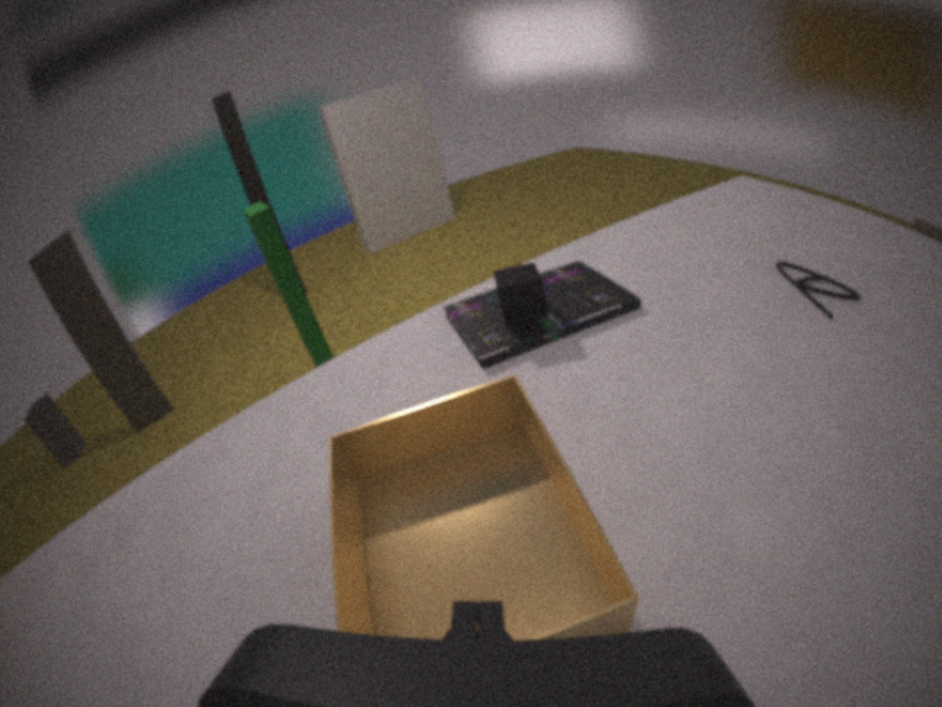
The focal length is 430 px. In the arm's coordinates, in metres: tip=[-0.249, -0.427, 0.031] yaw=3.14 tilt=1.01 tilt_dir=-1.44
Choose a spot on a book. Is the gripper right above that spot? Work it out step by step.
Book: pixel (566, 315)
Spot straight below the gripper: (513, 668)
Offset right in the picture ≈ 0.066 m
Offset up in the picture ≈ 0.297 m
Picture right, in the arm's axes = (cos(yaw), sin(yaw)) = (cos(3.14), sin(3.14)) = (-1.000, 0.002)
Picture up, in the arm's axes = (-sin(yaw), cos(yaw)) = (-0.002, -1.000)
Move = offset right × picture right + offset up × picture up = 0.066 × (-1.000, 0.002) + 0.297 × (-0.002, -1.000) = (-0.067, -0.297) m
Goal = tip + move = (-0.249, -0.427) + (-0.067, -0.297) = (-0.316, -0.724) m
Distance to move = √((-0.067)² + (-0.297)²) = 0.304 m
Lined up (within 0.02 m)? 0.304 ≥ 0.02, so no
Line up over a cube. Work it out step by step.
Cube: pixel (521, 293)
Spot straight below the gripper: (513, 668)
Offset right in the picture ≈ 0.028 m
Offset up in the picture ≈ 0.295 m
Picture right, in the arm's axes = (cos(yaw), sin(yaw)) = (cos(3.14), sin(3.14)) = (-1.000, 0.002)
Picture up, in the arm's axes = (-sin(yaw), cos(yaw)) = (-0.002, -1.000)
Move = offset right × picture right + offset up × picture up = 0.028 × (-1.000, 0.002) + 0.295 × (-0.002, -1.000) = (-0.029, -0.295) m
Goal = tip + move = (-0.249, -0.427) + (-0.029, -0.295) = (-0.278, -0.722) m
Distance to move = √((-0.029)² + (-0.295)²) = 0.296 m
Lined up before the move (within 0.02 m)? 0.296 ≥ 0.02, so no
